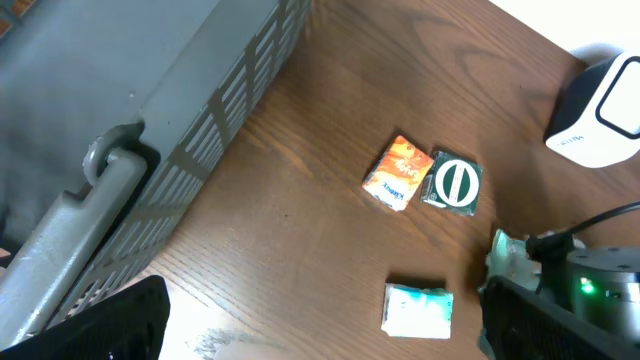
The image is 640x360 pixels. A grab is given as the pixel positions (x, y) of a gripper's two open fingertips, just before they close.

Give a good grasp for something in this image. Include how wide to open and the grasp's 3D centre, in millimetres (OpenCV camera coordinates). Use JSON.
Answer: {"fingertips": [[409, 340], [413, 276]], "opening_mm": 72, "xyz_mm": [103, 148, 376]}

